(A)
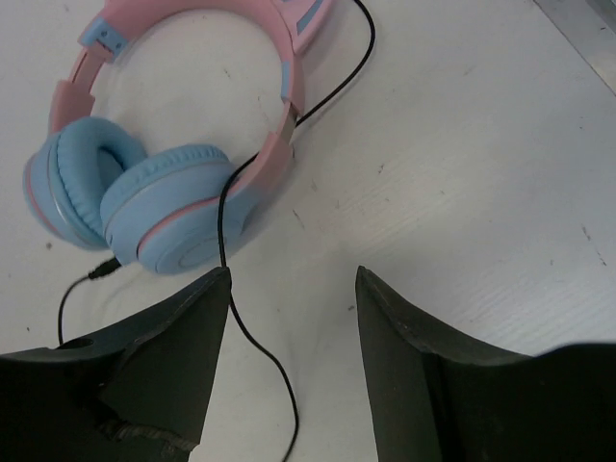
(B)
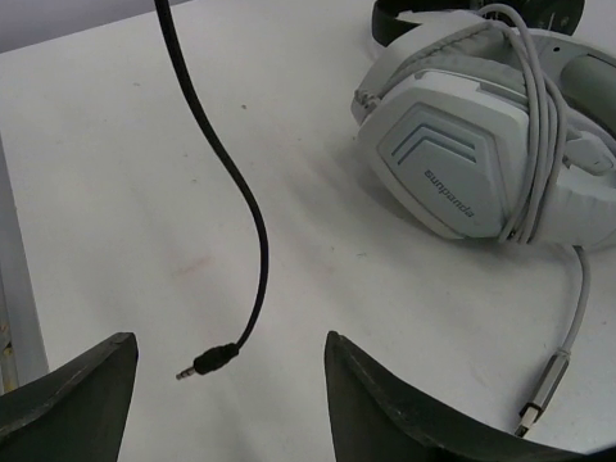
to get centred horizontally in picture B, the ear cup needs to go left.
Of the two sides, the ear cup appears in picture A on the left.
